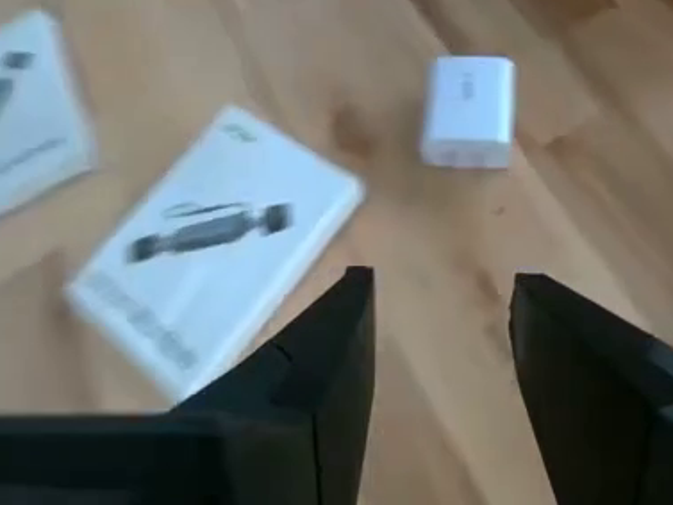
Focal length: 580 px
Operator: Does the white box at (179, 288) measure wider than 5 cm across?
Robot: yes
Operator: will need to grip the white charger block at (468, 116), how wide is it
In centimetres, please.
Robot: approx. 3.8 cm
